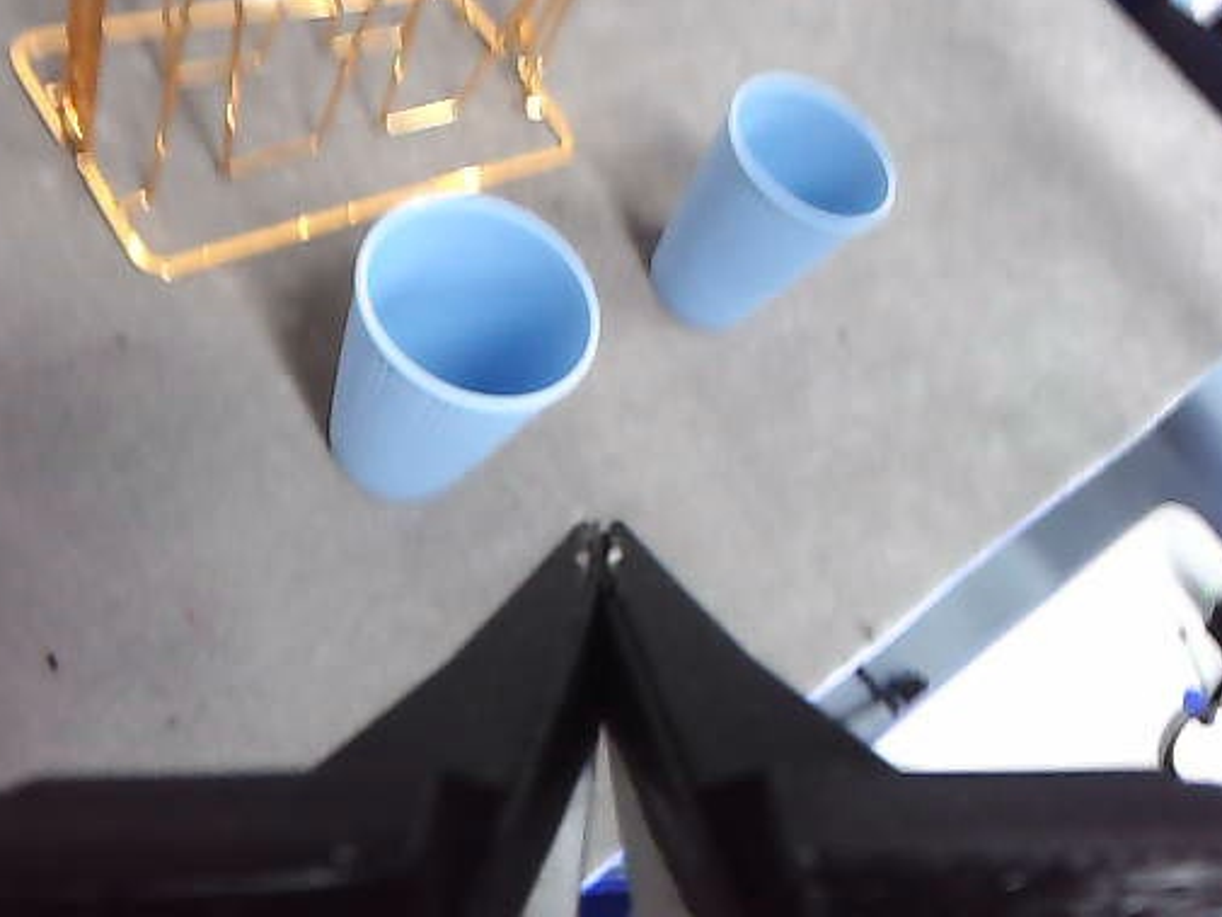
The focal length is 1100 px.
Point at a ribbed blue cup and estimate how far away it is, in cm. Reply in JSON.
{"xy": [470, 335], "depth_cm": 42.9}
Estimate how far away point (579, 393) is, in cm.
48.9
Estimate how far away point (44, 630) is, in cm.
35.4
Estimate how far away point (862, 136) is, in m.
0.497
